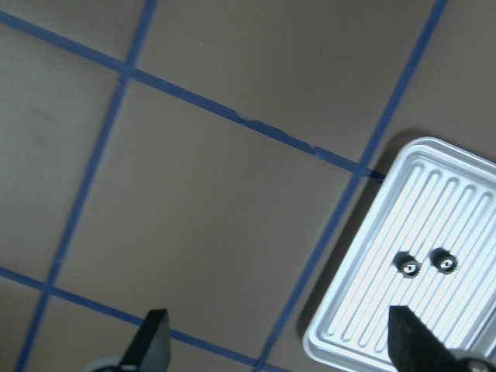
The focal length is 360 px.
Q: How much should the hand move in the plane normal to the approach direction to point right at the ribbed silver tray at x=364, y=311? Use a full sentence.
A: It's 11.0 cm to the right and 10.1 cm down in the gripper's frame.
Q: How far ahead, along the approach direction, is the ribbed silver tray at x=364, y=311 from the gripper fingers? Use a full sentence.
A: For the fingertips to be even with the ribbed silver tray at x=364, y=311, the arm must advance 21.6 cm.
